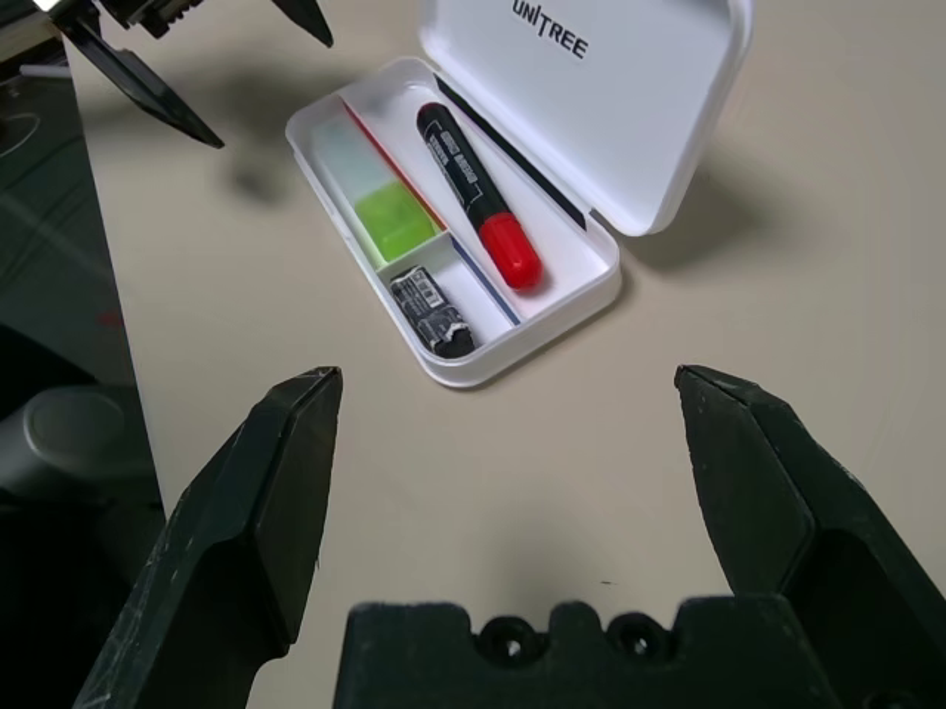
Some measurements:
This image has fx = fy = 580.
breadth of the marker at pixel (500, 232): 16 mm
